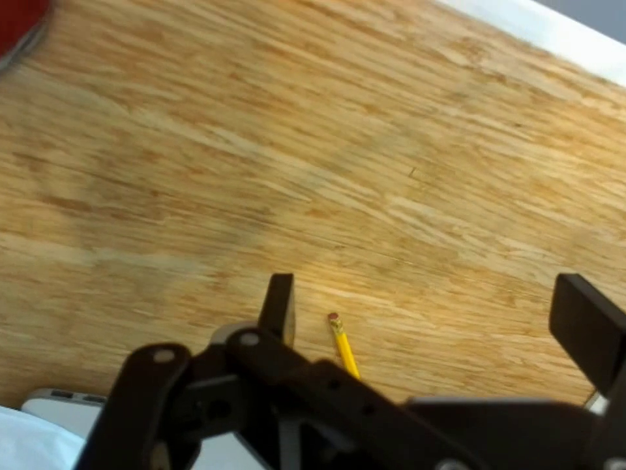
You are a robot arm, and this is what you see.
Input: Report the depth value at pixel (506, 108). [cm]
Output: 25.3cm
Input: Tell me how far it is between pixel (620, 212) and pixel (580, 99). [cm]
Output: 8.4cm
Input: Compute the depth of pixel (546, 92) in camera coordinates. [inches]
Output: 9.9in
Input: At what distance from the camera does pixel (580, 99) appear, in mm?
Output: 254mm
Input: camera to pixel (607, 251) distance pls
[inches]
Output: 12.0in
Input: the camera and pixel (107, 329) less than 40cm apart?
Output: yes
